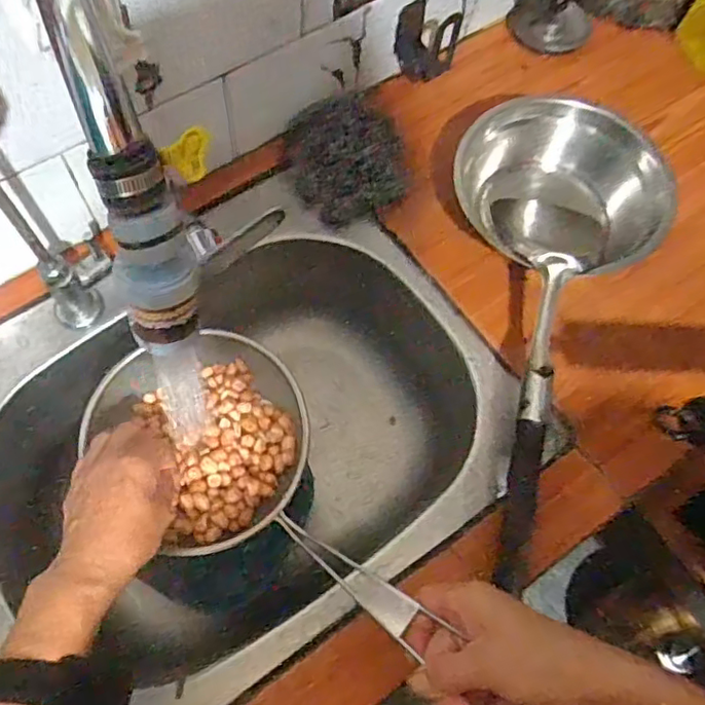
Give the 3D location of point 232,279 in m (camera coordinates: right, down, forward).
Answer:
(-0.137, -0.082, 0.699)

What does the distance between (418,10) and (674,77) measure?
309mm

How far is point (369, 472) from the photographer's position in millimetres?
686

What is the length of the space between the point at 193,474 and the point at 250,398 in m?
0.077

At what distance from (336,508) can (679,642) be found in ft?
2.441

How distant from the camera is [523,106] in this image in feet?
1.869

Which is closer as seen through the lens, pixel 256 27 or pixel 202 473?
pixel 202 473

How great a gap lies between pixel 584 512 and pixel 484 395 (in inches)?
4.79

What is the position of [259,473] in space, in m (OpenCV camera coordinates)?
(-0.073, 0.094, 0.475)

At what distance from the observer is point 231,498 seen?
0.464m

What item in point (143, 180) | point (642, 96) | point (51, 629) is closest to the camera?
point (143, 180)

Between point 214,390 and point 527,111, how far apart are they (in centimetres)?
36.7

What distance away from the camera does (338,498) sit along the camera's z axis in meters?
0.686

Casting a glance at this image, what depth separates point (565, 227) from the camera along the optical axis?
599mm

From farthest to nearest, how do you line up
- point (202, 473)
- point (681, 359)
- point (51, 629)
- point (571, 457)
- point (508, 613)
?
point (681, 359) → point (571, 457) → point (202, 473) → point (508, 613) → point (51, 629)

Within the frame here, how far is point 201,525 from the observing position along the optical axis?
0.448m

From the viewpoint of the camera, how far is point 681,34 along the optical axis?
0.735 meters

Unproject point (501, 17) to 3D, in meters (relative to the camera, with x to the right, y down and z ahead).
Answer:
(0.164, -0.374, 0.728)

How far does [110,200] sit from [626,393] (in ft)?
1.532

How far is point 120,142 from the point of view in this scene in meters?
0.273

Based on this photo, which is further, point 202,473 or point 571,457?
point 571,457

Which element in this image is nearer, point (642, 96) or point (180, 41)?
point (180, 41)

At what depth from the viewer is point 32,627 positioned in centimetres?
31.6
